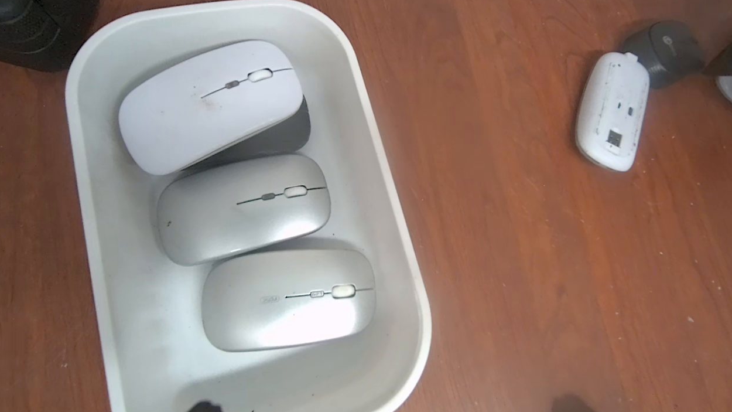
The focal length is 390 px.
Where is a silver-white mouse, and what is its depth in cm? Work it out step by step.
Location: (280, 298)
Endpoints: (202, 307), (374, 288)
Size in pixels = sqrt((374 - 202)^2 + (307 - 288)^2) = 173 px
Real size: about 10.9 cm
Depth = focal length * real size / size in pixels = 390 * 10.9 / 173 = 24.6 cm
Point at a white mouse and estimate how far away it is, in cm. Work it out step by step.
Location: (229, 92)
Endpoints: (125, 142), (290, 63)
Size in pixels = sqrt((290 - 125)^2 + (142 - 63)^2) = 183 px
Real size: about 10.9 cm
Depth = focal length * real size / size in pixels = 390 * 10.9 / 183 = 23.2 cm
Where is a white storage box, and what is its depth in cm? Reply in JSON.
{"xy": [300, 398], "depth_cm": 25.4}
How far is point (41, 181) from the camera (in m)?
0.257
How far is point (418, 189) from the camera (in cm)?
31.6
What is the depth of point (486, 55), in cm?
36.4
